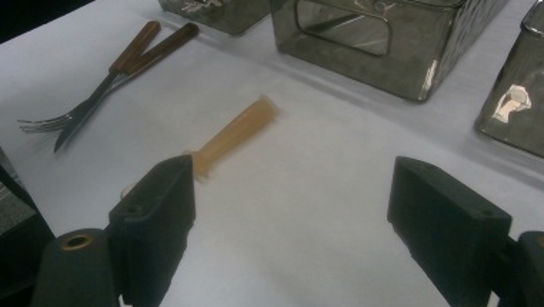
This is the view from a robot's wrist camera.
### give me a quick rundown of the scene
The gripper's two dark fingers are open over a white tabletop with several items spread out on it. Some utensils are at the upper left, a tan item lies near the middle, and greyish containers sit along the top and right.

### Please determine how far apart the knife at 104,83 and the spot at 237,136 are.
Approximately 17 centimeters.

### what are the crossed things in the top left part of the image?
They're a fork and a knife with brown wooden handles.

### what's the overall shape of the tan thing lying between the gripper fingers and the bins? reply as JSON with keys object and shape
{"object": "tan item", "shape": "long and narrow, with a flared end"}

